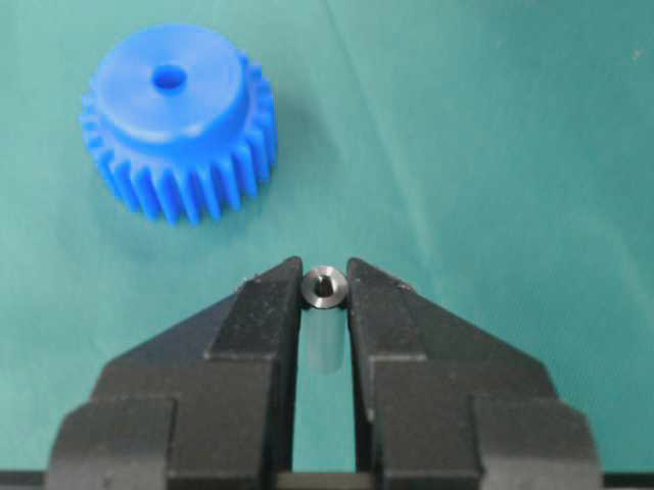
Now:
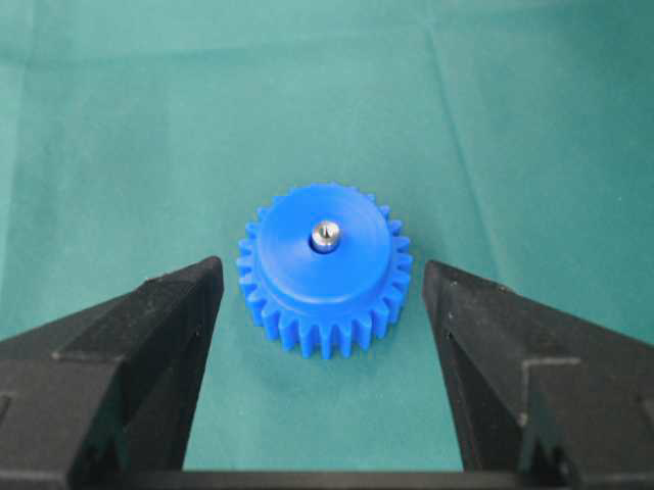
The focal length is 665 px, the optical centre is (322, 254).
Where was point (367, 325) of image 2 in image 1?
[229, 171]
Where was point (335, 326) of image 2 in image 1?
[195, 176]
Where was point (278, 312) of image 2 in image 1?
[127, 164]
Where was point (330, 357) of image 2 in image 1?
[199, 222]
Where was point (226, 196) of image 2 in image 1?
[80, 78]
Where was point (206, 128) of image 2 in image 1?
[57, 16]
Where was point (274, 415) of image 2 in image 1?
[137, 286]
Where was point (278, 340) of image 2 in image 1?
[138, 207]
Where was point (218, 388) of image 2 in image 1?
[73, 265]
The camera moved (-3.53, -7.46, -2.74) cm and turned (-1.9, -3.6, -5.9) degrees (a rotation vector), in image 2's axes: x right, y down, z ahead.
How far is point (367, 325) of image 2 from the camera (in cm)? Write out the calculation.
Same point in image 1: (229, 171)
Lens distortion: small
With the camera's turn undone = (229, 171) rotated by (1.9, 3.6, 5.9) degrees = (281, 142)
Shift in y = 142 - 325 = -183 px
Pixels from centre = 142 - 254 = -112 px
Depth = (focal length * move down - pixels from centre * move ahead) / shift = (665 * (-7.46) - (-112) * (-2.74)) / (-183) = (-4960.9 - 306.88) / (-183) = -5267.78 / (-183) = 28.8 cm
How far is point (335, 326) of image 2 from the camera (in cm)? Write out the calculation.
Same point in image 1: (195, 176)
Lens distortion: small
With the camera's turn undone = (195, 176) rotated by (1.9, 3.6, 5.9) degrees = (247, 144)
Shift in y = 144 - 326 = -182 px
Pixels from centre = 144 - 254 = -110 px
Depth = (focal length * move down - pixels from centre * move ahead) / shift = (665 * (-7.46) - (-110) * (-2.74)) / (-182) = (-4960.9 - 301.4) / (-182) = -5262.3 / (-182) = 28.9 cm
